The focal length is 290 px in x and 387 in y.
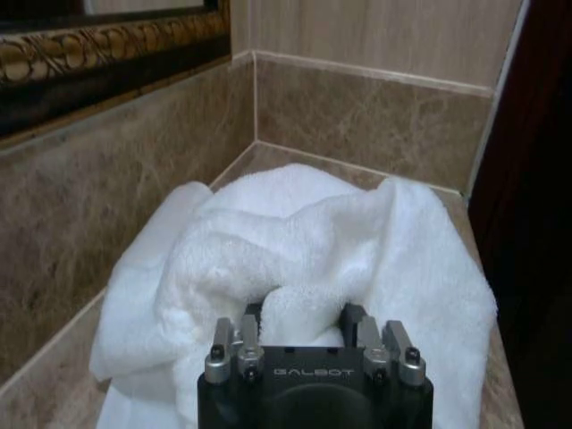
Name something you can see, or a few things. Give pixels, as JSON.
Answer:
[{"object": "crumpled white terry towel", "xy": [305, 251]}]

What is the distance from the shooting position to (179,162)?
0.327m

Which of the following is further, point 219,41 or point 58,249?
point 219,41

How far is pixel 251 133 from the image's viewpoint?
490mm

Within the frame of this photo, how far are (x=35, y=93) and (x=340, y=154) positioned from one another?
371 millimetres

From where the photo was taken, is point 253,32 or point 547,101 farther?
point 253,32

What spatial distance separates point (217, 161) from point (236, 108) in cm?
7.1

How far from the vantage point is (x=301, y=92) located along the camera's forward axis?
456mm

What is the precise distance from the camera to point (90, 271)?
24.3 centimetres

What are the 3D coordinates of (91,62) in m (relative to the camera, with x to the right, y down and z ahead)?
(-0.148, -0.087, 0.215)

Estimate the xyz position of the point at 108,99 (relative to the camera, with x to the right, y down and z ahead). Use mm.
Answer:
(-148, -72, 234)

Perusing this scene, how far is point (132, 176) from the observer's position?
0.268m

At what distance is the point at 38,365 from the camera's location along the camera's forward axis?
0.691ft

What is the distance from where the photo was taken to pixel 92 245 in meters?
0.240

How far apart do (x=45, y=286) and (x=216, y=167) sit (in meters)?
0.226

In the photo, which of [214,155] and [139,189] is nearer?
[139,189]

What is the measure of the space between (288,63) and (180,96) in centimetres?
19.6

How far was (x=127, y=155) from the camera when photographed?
10.23 inches
